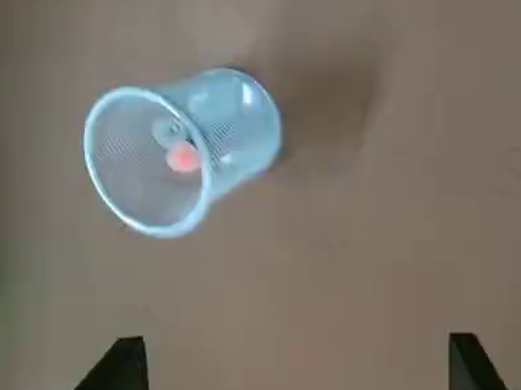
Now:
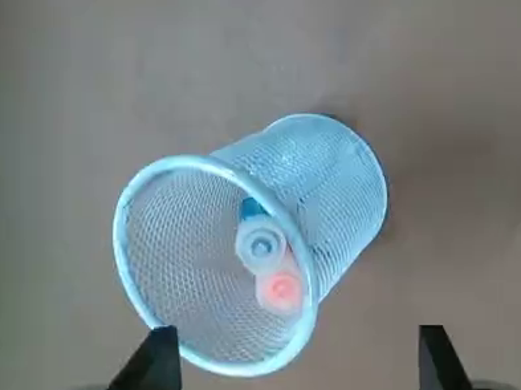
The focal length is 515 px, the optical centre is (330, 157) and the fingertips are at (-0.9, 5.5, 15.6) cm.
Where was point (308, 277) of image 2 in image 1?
[201, 154]
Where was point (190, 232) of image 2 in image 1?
[135, 142]
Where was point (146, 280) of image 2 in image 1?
[110, 180]
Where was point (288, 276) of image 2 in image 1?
[189, 150]
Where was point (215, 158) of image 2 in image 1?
[145, 87]
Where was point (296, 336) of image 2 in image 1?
[199, 201]
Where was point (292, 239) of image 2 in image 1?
[190, 130]
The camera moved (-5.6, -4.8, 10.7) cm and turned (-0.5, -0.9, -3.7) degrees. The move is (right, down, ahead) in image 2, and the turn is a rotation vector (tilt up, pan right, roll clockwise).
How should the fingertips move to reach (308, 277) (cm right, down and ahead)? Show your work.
Same point in image 1: (201, 154)
Lens distortion: small
Without the rotation = (201, 154) rotated by (0.5, 0.9, 3.7) degrees = (210, 142)
Shift in y = 142 − 277 = -135 px
Pixels from centre = 142 − 157 = -15 px
Depth = (focal length × move down − pixels from centre × move ahead) ÷ shift = (515 × (-4.8) − (-15) × 10.7) ÷ (-135) = (-2472 − (-160.5)) ÷ (-135) = -2311.5 ÷ (-135) = 17.1 cm
Right of the camera = (x − centre x) × depth ÷ focal length = (308 − 330) × 17.1 ÷ 515 = -0.7 cm
Down from the camera = (y − centre y) × depth ÷ focal length = (277 − 157) × 17.1 ÷ 515 = 4.0 cm
Offset = (right, down, depth) − fingertips = (-0.7, 4.0, 17.1) − (-0.9, 5.5, 15.6) = (0.2, -1.5, 1.5) cm
Would the fingertips close on that exact spot? no
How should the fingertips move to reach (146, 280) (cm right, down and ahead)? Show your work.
Same point in image 1: (110, 180)
Lens distortion: small
Without the rotation = (110, 180) rotated by (0.5, 0.9, 3.7) degrees = (119, 161)
Shift in y = 161 − 280 = -119 px
Pixels from centre = 161 − 157 = 4 px
Depth = (focal length × move down − pixels from centre × move ahead) ÷ shift = (515 × (-4.8) − 4 × 10.7) ÷ (-119) = (-2472 − 42.8) ÷ (-119) = -2514.8 ÷ (-119) = 21.1 cm
Right of the camera = (x − centre x) × depth ÷ focal length = (146 − 330) × 21.1 ÷ 515 = -7.5 cm
Down from the camera = (y − centre y) × depth ÷ focal length = (280 − 157) × 21.1 ÷ 515 = 5.0 cm
Offset = (right, down, depth) − fingertips = (-7.5, 5.0, 21.1) − (-0.9, 5.5, 15.6) = (-6.6, -0.5, 5.5) cm
Would the fingertips close on that exact spot? no
